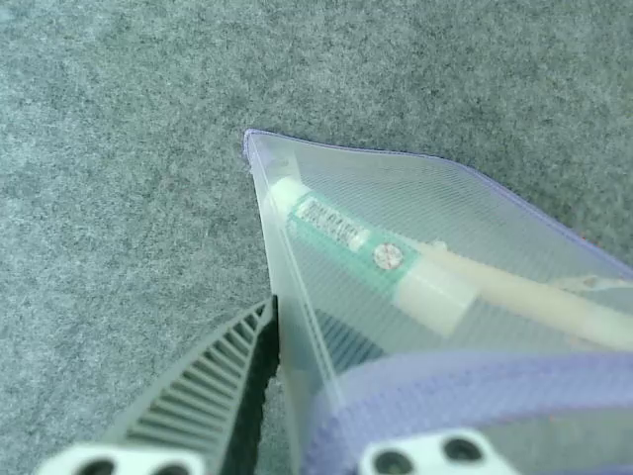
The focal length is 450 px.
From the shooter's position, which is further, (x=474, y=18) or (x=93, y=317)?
(x=474, y=18)

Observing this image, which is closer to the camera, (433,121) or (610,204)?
(433,121)

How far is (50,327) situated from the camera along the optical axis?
24.5cm

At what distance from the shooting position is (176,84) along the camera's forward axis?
0.803 ft

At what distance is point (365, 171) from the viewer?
0.816ft

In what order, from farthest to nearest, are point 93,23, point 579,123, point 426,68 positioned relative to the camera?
point 579,123, point 426,68, point 93,23

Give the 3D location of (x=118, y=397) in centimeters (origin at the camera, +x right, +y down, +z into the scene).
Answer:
(-11.2, 9.0, 25.4)

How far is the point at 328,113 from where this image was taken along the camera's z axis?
26.2 cm

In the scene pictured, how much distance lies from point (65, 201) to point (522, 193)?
0.272 m

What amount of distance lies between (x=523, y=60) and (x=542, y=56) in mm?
14

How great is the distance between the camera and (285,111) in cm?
25.7

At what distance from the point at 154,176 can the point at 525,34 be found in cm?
24.0

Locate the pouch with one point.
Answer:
[425, 328]

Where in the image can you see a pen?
(396, 259)

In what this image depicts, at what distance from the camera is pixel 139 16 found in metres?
0.238

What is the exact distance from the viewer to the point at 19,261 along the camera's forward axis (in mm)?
240

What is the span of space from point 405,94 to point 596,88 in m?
0.132

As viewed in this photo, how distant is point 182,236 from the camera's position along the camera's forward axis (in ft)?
0.832

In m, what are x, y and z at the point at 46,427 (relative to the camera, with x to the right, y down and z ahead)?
(-0.149, 0.106, 0.248)
